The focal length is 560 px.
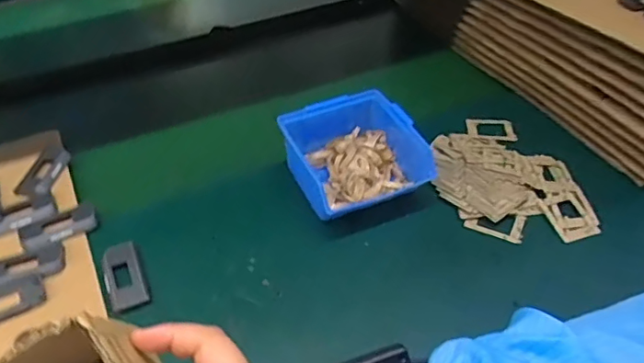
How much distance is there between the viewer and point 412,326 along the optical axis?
1.650ft

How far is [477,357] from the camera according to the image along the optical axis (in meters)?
0.297

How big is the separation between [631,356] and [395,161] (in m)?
0.333

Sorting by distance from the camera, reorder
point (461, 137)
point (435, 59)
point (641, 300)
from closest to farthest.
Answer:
point (641, 300)
point (461, 137)
point (435, 59)

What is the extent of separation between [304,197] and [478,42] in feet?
1.134

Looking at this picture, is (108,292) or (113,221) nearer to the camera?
(108,292)

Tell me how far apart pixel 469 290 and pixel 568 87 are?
276mm

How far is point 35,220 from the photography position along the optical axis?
1.882 ft

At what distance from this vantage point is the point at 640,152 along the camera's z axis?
22.50 inches

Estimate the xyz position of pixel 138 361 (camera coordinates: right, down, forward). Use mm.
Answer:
(-95, 94, 288)

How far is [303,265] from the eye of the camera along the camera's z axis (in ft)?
1.748

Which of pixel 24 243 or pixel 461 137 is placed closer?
pixel 24 243

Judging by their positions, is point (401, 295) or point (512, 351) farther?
point (401, 295)

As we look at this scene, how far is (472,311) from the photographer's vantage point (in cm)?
50.7

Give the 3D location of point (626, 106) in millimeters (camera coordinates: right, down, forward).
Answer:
(311, -76, 577)

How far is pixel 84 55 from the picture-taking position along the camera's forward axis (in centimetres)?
102.6

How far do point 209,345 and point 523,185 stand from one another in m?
0.399

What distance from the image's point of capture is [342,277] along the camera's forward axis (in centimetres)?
53.0

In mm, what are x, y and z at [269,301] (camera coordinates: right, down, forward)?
(-48, 110, 505)

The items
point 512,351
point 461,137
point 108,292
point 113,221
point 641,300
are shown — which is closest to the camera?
point 512,351

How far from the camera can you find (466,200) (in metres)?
0.569

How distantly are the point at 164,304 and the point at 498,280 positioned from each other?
308mm

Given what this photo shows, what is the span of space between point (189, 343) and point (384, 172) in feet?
1.160
